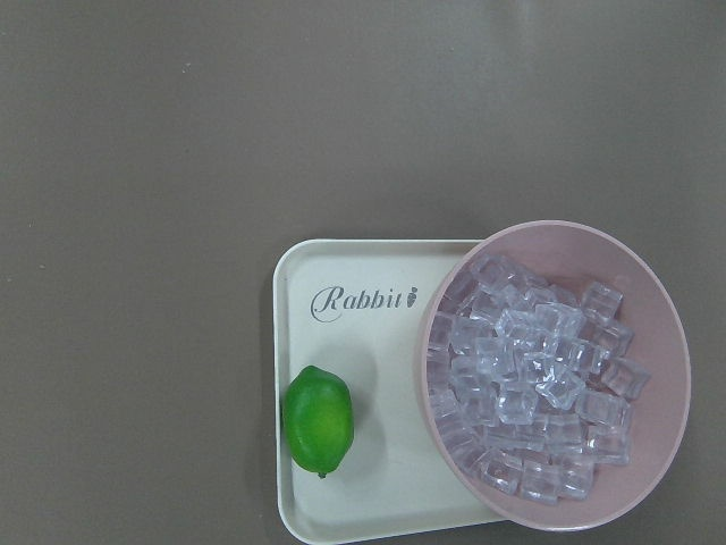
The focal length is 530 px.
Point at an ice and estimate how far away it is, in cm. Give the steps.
Pixel: (624, 375)
Edge pixels: (616, 392), (632, 360)
Size in the image = sqrt((632 - 616)^2 + (392 - 360)^2) = 36 px
True size: about 2.8 cm
Depth = focal length * true size / size in the image = 530 * 2.8 / 36 = 41.2 cm
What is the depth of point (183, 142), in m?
0.398
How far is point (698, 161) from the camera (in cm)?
51.8
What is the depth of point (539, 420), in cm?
37.5
